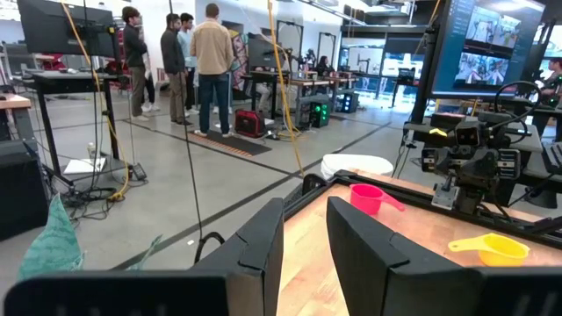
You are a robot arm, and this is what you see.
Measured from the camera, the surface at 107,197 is 240.2 centimetres away.
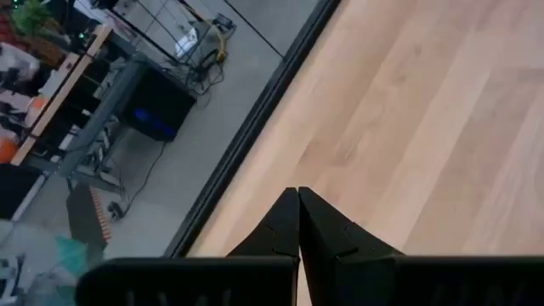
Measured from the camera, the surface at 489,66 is 32.6 centimetres away.
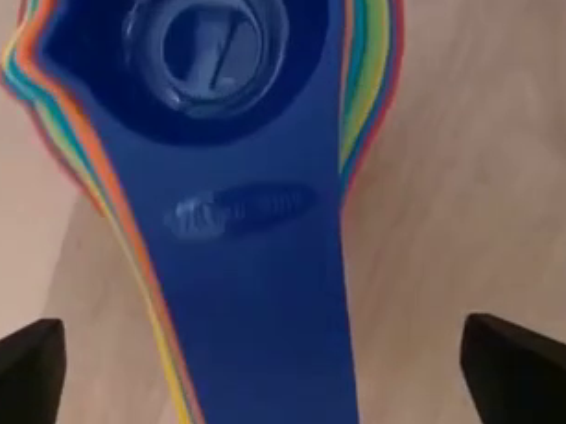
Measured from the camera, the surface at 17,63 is 11.4 centimetres away.
